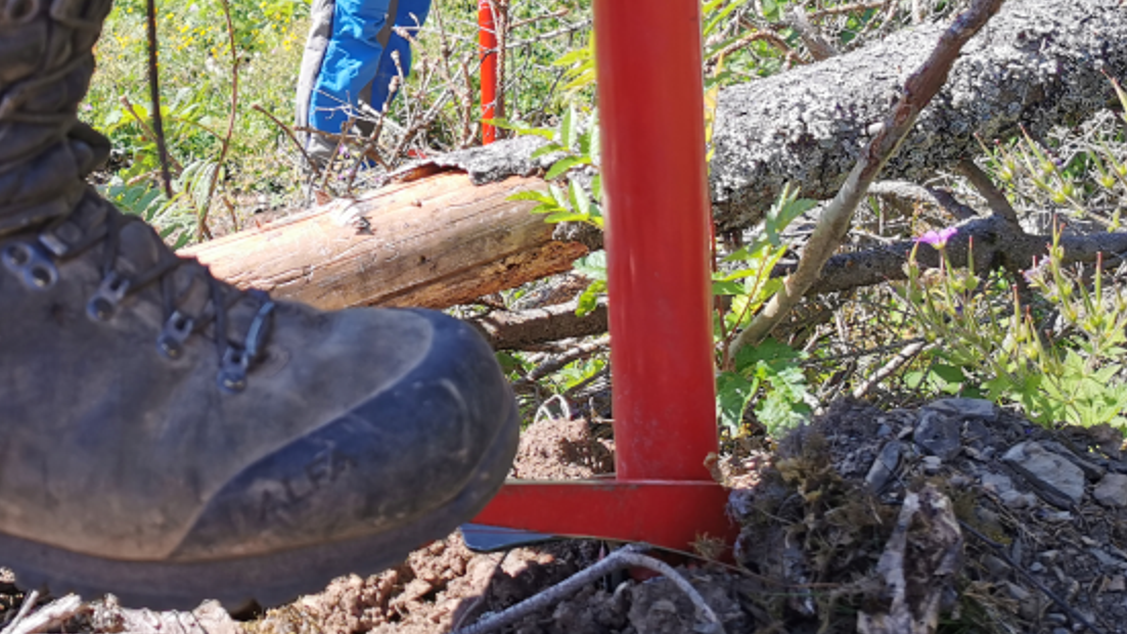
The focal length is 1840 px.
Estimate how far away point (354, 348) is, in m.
0.633
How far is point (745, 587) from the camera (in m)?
0.710
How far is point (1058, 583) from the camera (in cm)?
71.3
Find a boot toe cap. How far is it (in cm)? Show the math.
Position in the image: (377, 459)
Edge pixels: (181, 557), (508, 385)
Apparent span = √((508 − 181)² + (557 − 385)²) = 369 px
Actual span ≈ 12.3 cm
Distance from the camera = focal length × actual span ÷ apparent span = 1840 × 12.3 ÷ 369 = 61.3 cm
